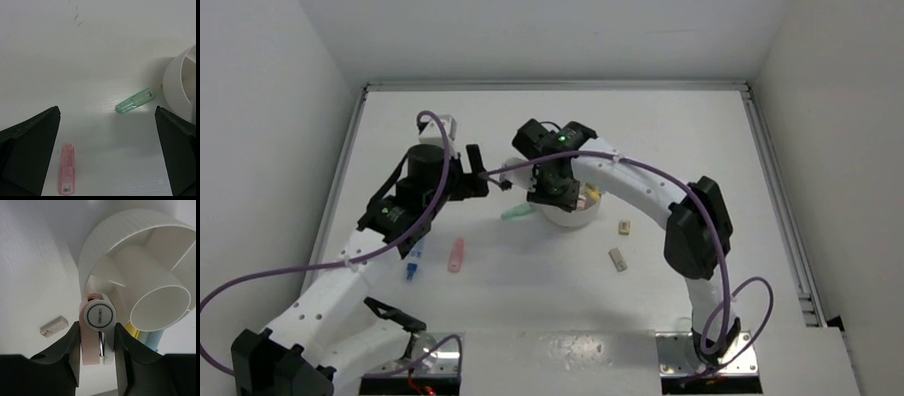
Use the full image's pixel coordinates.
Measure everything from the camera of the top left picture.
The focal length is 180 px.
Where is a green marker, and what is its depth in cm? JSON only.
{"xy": [135, 101], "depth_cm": 36.0}
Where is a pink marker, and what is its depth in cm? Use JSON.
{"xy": [67, 169], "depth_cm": 31.7}
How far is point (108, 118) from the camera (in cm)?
35.4
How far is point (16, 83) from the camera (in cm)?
33.4
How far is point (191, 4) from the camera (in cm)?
43.9
